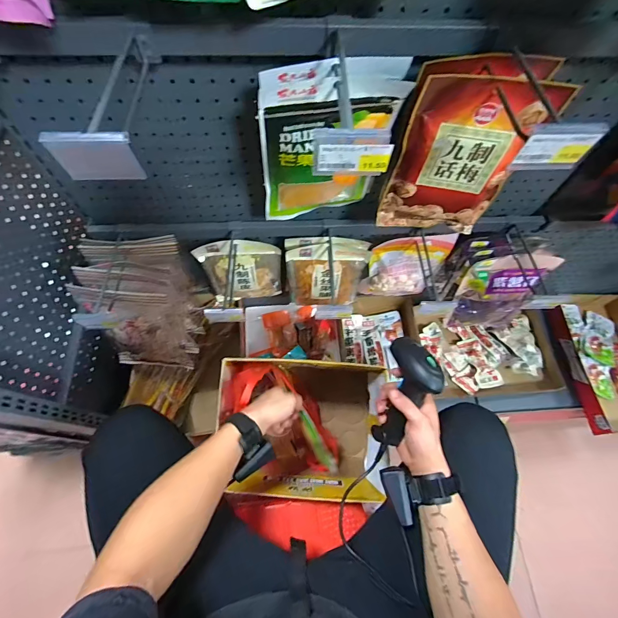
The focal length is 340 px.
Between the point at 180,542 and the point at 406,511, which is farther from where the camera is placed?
the point at 406,511

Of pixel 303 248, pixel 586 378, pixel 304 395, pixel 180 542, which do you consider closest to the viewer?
pixel 180 542

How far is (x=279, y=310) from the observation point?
1082 mm

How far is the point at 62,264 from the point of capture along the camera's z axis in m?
0.693

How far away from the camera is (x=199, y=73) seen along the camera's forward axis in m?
0.425

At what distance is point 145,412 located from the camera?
1.872 feet

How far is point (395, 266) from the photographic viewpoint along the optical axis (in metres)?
0.760

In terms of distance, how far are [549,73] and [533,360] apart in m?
0.837

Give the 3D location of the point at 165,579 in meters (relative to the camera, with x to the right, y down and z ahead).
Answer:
(-0.149, 0.281, 0.354)

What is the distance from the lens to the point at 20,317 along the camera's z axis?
584mm

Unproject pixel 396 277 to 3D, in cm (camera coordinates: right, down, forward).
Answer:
(20.3, -7.5, 79.5)

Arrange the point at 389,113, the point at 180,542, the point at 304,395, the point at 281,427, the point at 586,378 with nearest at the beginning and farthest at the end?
the point at 180,542
the point at 389,113
the point at 281,427
the point at 304,395
the point at 586,378

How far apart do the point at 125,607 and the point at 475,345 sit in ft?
3.315

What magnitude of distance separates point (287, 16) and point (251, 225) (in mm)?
368

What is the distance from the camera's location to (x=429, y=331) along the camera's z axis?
1049mm

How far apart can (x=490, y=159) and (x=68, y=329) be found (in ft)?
2.641

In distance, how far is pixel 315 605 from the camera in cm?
41.8

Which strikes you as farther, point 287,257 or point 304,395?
point 304,395

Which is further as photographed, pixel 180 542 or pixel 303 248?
pixel 303 248

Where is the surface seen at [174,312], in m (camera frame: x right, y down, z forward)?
(-0.279, 0.008, 0.708)

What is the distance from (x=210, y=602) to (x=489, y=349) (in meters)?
0.935

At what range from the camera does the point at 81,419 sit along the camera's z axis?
0.615 meters

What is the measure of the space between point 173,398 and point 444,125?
800 millimetres
